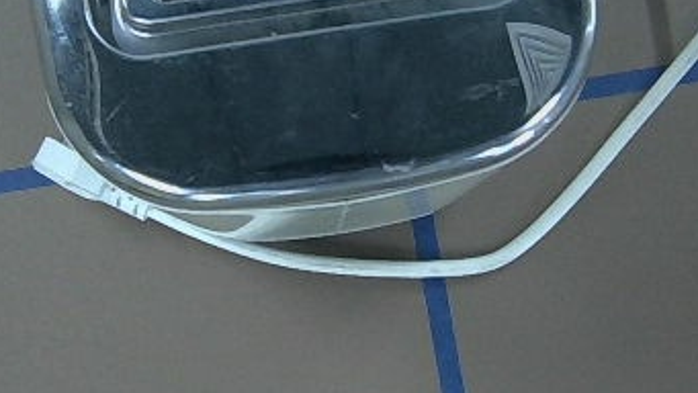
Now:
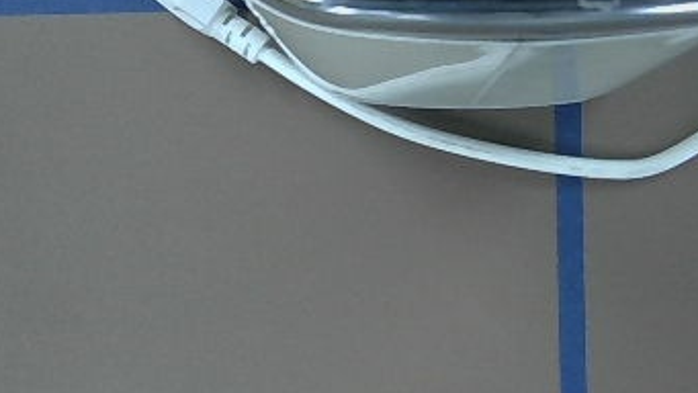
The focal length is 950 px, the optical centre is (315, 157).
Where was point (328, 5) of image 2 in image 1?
[191, 194]
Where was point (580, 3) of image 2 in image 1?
[384, 168]
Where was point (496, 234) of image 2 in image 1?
[378, 338]
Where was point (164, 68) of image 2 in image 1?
[64, 235]
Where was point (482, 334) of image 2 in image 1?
out of view
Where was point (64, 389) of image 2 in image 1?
out of view
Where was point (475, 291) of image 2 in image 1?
[368, 392]
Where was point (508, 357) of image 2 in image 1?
out of view
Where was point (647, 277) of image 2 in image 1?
[512, 355]
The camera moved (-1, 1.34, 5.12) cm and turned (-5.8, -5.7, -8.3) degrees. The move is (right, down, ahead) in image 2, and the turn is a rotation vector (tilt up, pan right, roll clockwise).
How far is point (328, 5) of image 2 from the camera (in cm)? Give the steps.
Match in image 1: (191, 194)
Lens distortion: small
Without the rotation = (191, 194) rotated by (5.8, 5.7, 8.3) degrees = (289, 87)
Parallax in y = 87 - 5 = 82 px
Pixels from centre = 87 - 157 = -70 px
Depth = (focal length · move down - pixels from centre · move ahead) / parallax = (950 · 1.34 - (-70) · 5.12) / 82 = (1273 - (-358.4)) / 82 = 1631.4 / 82 = 19.9 cm
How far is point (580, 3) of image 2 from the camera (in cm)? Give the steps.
Match in image 1: (384, 168)
Lens distortion: small
Without the rotation = (384, 168) rotated by (5.8, 5.7, 8.3) degrees = (485, 88)
Parallax in x = 485 - 580 = -95 px
Pixels from centre = 485 - 315 = 170 px
Depth = (focal length · move right - pixels from centre · move ahead) / parallax = (950 · (-1) - 170 · 5.12) / (-95) = (-950 - 870.4) / (-95) = -1820.4 / (-95) = 19.2 cm
